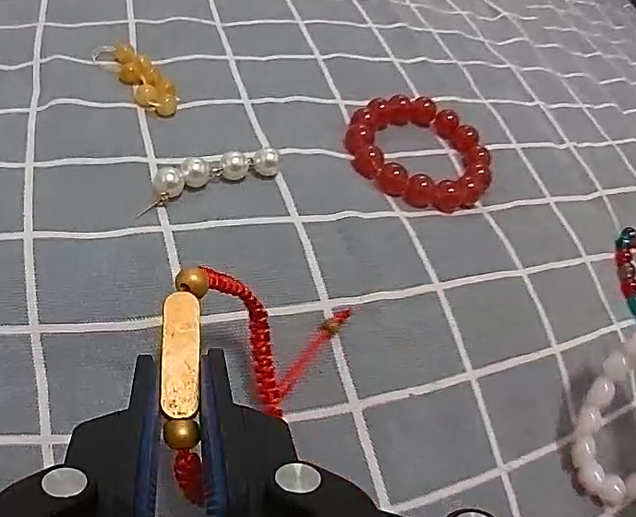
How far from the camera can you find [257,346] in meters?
0.175

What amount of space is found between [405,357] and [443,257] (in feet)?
0.171

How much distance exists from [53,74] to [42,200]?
8.3cm

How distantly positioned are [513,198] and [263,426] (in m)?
0.218

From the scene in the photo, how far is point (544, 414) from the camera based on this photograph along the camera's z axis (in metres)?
0.209

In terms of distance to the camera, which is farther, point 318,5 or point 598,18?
point 598,18

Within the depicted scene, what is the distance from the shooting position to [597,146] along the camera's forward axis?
335 mm

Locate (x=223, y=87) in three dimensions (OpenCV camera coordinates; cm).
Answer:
(-4.3, -8.2, 26.2)

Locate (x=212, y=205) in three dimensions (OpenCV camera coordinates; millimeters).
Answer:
(-40, -20, 213)

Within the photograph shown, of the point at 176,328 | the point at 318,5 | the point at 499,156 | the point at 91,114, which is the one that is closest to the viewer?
the point at 176,328

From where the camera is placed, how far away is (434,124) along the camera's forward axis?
289mm

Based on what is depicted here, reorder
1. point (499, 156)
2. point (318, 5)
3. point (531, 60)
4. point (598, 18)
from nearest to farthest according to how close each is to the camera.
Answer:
point (499, 156) < point (318, 5) < point (531, 60) < point (598, 18)

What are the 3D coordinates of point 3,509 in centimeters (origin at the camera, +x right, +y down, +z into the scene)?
(-3.9, 3.4, 6.1)

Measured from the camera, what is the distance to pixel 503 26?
0.409 metres

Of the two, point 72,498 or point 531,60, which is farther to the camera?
point 531,60

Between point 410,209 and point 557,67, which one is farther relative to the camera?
point 557,67

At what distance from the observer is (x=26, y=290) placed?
0.170m

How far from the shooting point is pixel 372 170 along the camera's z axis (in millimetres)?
250

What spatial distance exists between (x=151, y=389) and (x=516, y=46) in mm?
386

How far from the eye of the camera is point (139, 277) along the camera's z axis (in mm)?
186

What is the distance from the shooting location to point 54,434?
15.0 centimetres

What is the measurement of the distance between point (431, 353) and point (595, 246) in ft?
0.440

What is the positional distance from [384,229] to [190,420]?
0.459 ft
